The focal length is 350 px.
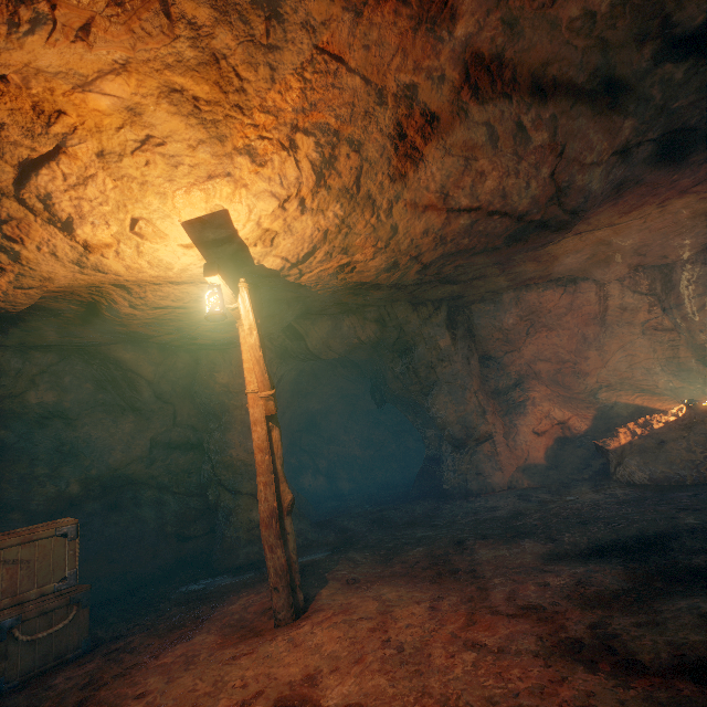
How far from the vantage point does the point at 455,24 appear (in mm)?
3430

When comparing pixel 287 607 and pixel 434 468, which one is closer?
pixel 287 607

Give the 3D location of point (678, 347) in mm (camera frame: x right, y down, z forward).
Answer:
(9368, -175, 10180)

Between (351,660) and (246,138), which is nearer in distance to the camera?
(351,660)

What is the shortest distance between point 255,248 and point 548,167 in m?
4.01

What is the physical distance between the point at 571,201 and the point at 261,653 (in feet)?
22.0

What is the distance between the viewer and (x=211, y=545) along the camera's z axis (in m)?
8.57

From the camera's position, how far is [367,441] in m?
17.9

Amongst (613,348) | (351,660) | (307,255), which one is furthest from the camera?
(613,348)

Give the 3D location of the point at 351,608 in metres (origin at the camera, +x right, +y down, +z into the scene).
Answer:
(-0.02, 3.08, 4.28)

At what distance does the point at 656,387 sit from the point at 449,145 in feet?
33.6

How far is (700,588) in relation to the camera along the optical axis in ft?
10.7

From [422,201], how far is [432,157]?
0.61m

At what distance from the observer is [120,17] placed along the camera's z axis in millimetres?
2482

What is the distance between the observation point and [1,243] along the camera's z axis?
145 inches

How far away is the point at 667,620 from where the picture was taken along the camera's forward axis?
2.87 m

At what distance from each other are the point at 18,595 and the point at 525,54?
867cm

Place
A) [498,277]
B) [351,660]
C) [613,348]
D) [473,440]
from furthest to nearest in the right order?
[613,348] > [473,440] > [498,277] > [351,660]

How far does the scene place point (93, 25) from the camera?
246 cm

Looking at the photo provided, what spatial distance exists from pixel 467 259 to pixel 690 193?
4135mm

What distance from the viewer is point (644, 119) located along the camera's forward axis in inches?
174

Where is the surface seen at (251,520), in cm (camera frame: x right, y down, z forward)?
(-230, 376, 794)

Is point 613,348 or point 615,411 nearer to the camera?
point 615,411
